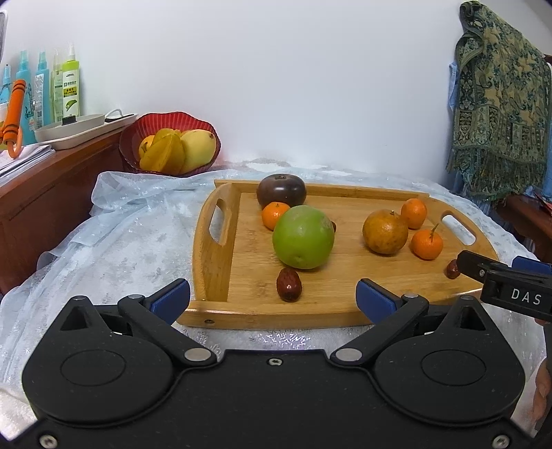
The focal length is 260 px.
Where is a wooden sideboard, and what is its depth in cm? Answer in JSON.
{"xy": [64, 186], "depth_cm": 29.8}
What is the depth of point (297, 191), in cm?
33.1
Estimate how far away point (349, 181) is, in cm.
53.8
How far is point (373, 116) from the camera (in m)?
0.644
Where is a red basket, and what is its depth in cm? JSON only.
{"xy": [150, 123], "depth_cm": 53.2}
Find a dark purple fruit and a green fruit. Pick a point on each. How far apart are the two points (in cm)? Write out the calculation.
Dark purple fruit: at (280, 187), depth ≈ 32.5 cm
Green fruit: at (303, 234), depth ≈ 22.1 cm
Difference across the image ≈ 5.5 cm
Depth difference = 32.5 - 22.1 = 10.4 cm
Total distance = √(difference across the image² + depth difference²) = √(5.5² + 10.4²) = 11.8 cm
